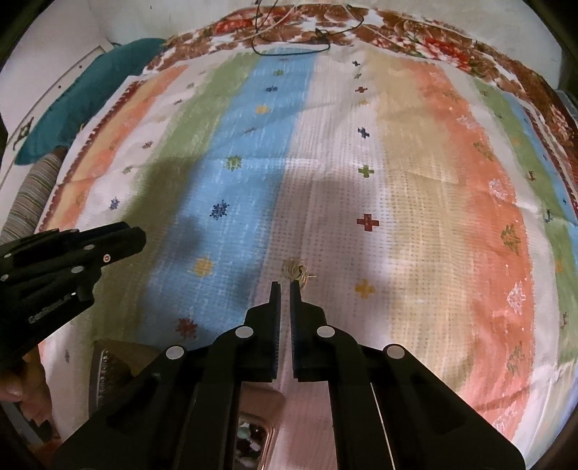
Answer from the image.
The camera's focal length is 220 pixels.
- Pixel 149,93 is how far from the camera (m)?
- 0.388 metres.
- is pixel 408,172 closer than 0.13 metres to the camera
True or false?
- False.
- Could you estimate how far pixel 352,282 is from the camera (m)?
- 0.165 metres.
